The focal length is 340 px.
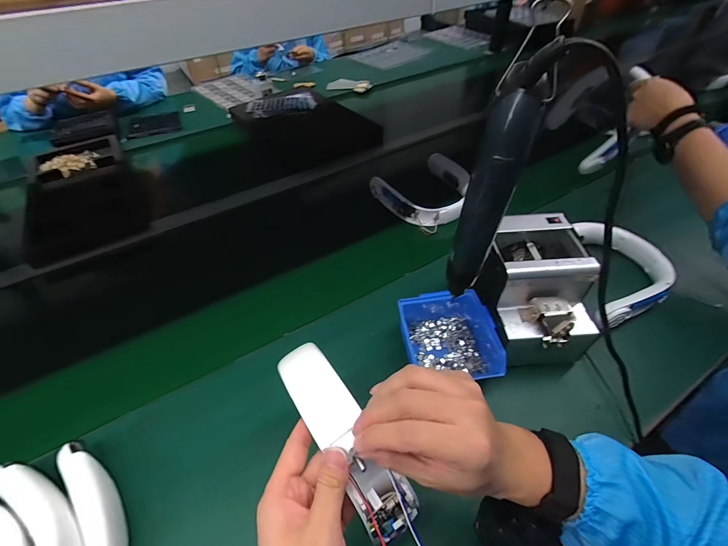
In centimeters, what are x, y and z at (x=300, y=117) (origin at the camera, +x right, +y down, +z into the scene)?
(-20.3, -49.7, 110.1)

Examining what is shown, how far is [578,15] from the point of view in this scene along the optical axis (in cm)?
198.3

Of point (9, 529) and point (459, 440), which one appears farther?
point (9, 529)

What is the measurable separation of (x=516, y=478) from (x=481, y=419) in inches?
2.89

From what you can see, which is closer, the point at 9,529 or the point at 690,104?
the point at 9,529

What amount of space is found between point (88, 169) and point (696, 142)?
4.545 feet

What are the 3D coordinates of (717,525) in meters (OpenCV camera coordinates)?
(0.274, 0.196, 0.267)

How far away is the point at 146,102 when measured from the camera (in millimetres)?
1259

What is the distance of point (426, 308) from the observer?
0.582 m

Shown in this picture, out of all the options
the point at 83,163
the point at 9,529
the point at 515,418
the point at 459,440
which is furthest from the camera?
the point at 83,163

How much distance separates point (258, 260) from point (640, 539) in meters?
0.975

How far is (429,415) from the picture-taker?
23.3cm

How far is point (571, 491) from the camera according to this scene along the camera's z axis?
0.888 ft

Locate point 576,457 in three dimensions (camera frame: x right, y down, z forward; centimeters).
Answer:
(17.7, 15.4, 28.8)

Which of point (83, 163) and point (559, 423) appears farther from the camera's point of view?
point (83, 163)

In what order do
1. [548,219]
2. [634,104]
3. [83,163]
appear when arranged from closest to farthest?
[548,219] < [634,104] < [83,163]

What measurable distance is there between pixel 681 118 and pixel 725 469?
72.9cm

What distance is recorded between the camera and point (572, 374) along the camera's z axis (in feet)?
1.692

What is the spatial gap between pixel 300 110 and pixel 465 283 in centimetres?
97.5

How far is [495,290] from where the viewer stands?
484mm

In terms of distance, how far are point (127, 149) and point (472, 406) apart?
4.036 feet

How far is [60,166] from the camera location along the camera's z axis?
3.110ft

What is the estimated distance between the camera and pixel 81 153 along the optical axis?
38.83 inches
